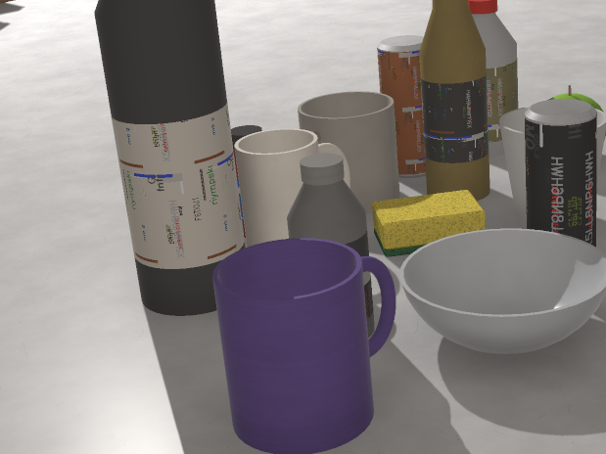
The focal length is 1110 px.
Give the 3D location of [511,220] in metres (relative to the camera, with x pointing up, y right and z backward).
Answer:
(0.006, 0.185, -0.977)

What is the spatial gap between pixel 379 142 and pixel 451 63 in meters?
0.097

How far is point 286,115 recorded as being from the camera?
135.1 cm

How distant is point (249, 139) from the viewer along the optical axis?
0.914 metres

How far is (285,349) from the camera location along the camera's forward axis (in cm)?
64.1

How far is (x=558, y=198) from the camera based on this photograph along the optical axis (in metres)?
0.822

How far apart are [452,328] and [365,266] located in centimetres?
7.6

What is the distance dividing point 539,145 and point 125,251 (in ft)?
1.271

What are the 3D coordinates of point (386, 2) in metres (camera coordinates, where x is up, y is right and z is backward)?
(0.399, 0.148, -1.966)

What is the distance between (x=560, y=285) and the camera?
0.806 metres

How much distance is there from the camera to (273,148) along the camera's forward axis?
927mm

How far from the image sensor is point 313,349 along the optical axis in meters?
0.642

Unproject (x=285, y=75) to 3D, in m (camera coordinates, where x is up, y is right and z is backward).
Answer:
(0.210, -0.024, -1.537)

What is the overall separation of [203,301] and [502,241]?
0.768 feet

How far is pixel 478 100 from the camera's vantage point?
996 mm

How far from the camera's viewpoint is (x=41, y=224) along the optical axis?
3.539ft
